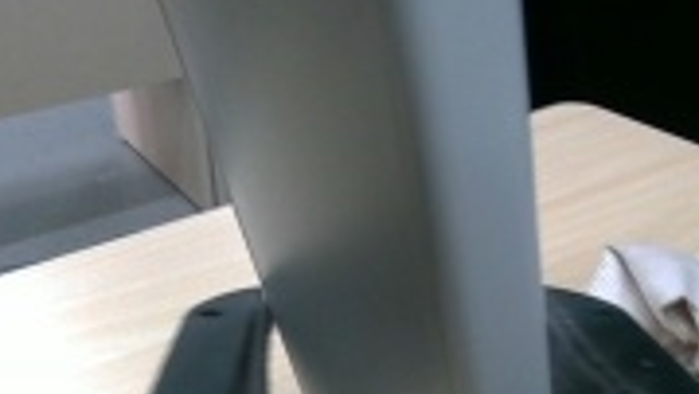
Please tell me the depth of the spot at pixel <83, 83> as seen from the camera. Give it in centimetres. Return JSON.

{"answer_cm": 167.8}

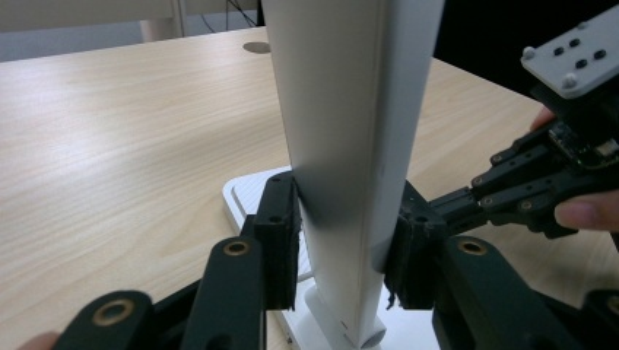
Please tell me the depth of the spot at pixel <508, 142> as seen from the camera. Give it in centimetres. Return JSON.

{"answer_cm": 35.7}

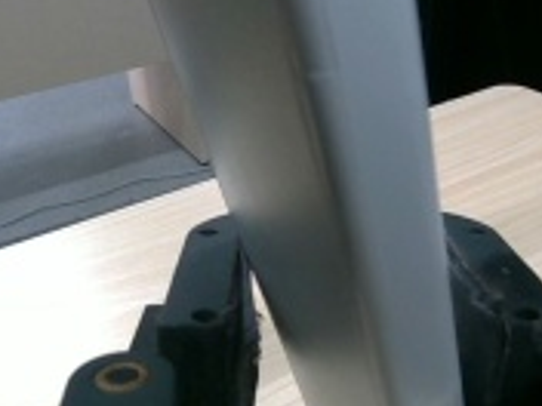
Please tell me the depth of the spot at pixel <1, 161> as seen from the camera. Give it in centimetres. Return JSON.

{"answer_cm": 205.8}

